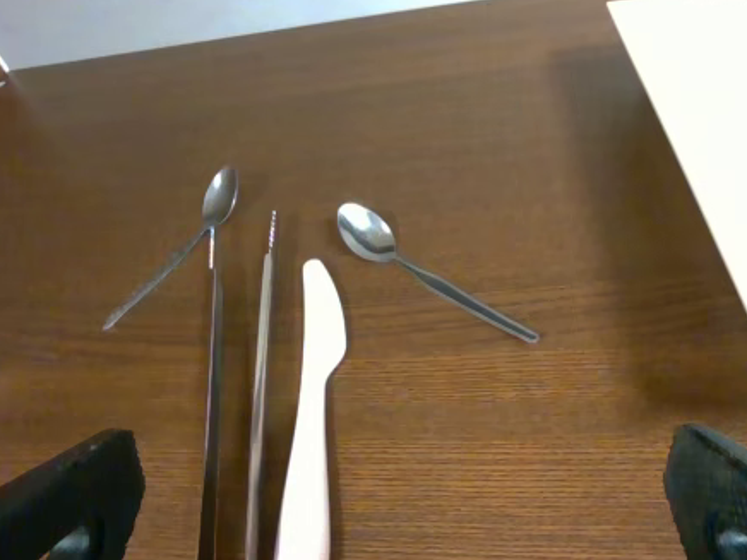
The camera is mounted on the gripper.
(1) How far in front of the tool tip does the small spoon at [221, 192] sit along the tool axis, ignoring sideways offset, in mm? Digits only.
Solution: 288
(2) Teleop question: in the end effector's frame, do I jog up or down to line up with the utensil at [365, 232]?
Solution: down
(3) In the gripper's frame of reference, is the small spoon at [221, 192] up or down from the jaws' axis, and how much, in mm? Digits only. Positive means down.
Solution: 52
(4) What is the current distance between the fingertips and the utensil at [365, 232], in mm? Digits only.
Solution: 238
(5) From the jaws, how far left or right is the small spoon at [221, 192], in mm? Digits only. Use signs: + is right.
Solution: -127
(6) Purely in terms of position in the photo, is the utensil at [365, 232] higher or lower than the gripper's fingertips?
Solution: higher
